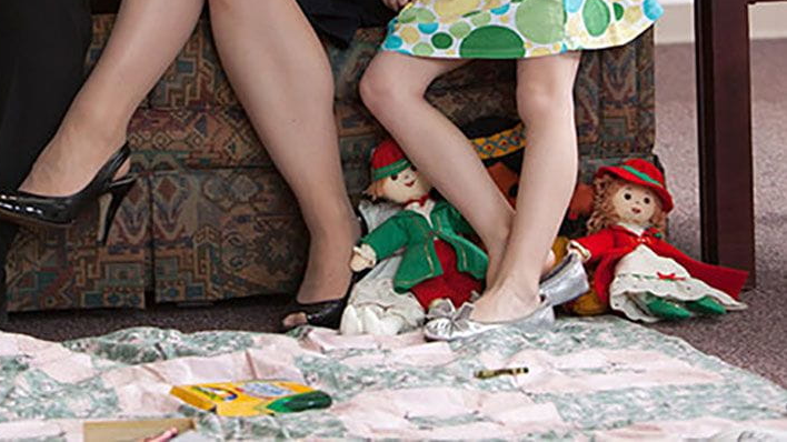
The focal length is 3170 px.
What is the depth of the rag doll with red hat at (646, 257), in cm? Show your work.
Edge pixels: (587, 272), (745, 272)
True size ≈ 19.8 cm
Size in the image = 745 - 587 = 158 px
Depth = focal length × true size / size in the image = 3170 × 19.8 / 158 = 397.3 cm
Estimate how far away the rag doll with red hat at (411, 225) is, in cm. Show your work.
Edge pixels: (370, 160), (483, 286)
True size ≈ 21.3 cm
Size in the image = √((483 - 370)² + (286 - 160)²) = 169 px
Depth = focal length × true size / size in the image = 3170 × 21.3 / 169 = 399.5 cm
